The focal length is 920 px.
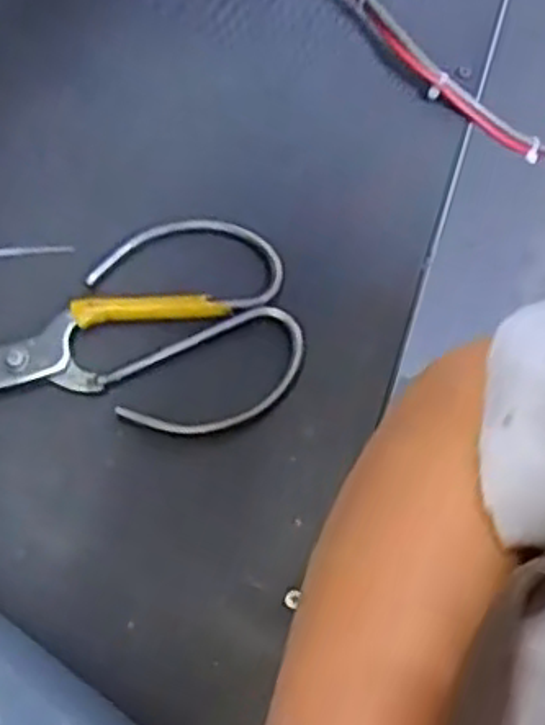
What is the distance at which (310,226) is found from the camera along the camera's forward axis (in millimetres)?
443

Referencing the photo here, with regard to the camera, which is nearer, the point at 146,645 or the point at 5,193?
the point at 146,645

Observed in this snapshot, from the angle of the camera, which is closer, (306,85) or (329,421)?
(329,421)

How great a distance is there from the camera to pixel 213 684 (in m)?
0.370

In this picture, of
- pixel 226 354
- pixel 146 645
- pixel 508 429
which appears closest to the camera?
pixel 508 429

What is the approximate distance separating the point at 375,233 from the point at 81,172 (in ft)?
0.478

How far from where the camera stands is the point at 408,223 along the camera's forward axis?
0.446 metres

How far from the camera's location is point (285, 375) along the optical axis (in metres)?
0.421

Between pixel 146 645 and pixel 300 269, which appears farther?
pixel 300 269

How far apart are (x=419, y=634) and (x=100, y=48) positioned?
34.8 centimetres

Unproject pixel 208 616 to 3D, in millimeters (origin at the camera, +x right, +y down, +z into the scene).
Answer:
(-27, 108, 382)

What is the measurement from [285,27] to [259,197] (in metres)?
0.100

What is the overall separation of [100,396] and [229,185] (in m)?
0.120

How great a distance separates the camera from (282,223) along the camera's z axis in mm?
443

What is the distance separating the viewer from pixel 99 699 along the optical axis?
1.103 feet

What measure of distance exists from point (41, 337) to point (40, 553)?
0.322 feet

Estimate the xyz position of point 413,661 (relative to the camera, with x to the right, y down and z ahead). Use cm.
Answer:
(3.9, 8.3, 24.6)

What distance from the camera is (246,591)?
386 mm

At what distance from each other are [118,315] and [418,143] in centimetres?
17.0

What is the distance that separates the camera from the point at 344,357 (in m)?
0.423

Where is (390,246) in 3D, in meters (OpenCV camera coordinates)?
(0.056, -0.054, 0.442)

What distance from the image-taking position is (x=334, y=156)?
0.453m

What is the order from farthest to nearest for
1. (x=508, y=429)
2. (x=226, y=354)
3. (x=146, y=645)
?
(x=226, y=354), (x=146, y=645), (x=508, y=429)
